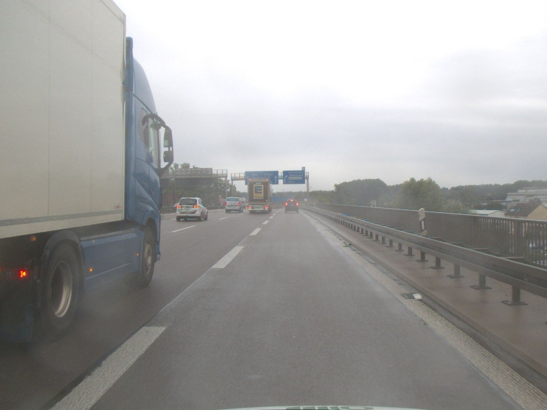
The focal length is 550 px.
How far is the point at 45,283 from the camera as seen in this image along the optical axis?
564cm

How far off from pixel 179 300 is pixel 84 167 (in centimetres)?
303

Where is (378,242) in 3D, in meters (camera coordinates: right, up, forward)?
(3.56, -1.21, 18.51)

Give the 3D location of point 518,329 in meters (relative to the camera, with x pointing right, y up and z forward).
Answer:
(2.74, -1.33, 6.06)

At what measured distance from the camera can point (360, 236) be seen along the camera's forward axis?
2145 cm

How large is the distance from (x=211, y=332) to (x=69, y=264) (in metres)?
1.76

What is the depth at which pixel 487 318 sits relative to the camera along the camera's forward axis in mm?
6732

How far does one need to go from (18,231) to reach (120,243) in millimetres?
3203

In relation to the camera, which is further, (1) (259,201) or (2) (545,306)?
(1) (259,201)

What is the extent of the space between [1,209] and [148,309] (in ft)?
11.8

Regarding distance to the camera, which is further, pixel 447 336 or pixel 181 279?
pixel 181 279

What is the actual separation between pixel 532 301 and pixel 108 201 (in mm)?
5917

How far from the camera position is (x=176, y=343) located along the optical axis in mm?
6227

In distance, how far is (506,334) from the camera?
596 centimetres

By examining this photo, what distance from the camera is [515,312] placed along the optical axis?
22.7 ft

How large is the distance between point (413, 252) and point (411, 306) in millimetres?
6251

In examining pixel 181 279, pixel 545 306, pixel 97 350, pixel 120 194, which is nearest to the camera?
pixel 97 350

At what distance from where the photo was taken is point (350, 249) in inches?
694

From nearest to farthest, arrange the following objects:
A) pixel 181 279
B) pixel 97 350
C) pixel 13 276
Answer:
pixel 13 276 → pixel 97 350 → pixel 181 279

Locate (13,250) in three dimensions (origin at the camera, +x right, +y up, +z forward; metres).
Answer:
(-2.17, -0.36, 4.73)

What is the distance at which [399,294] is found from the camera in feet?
30.0

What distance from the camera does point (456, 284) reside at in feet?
30.4

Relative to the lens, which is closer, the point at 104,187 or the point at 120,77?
the point at 104,187
